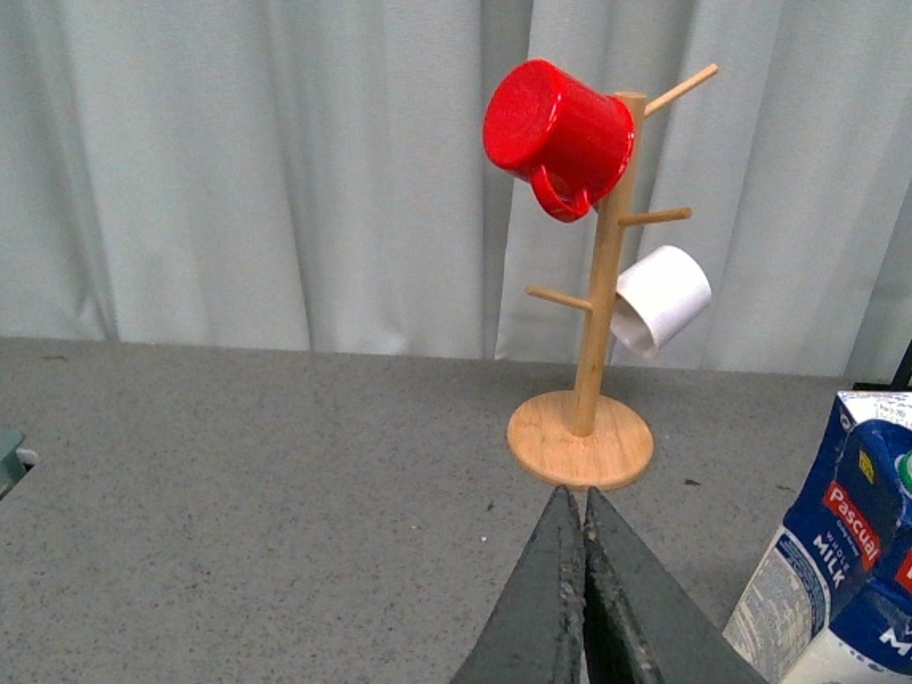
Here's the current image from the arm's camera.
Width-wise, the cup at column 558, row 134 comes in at 9.4 centimetres.
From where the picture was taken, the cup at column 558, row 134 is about 36.8 centimetres away.
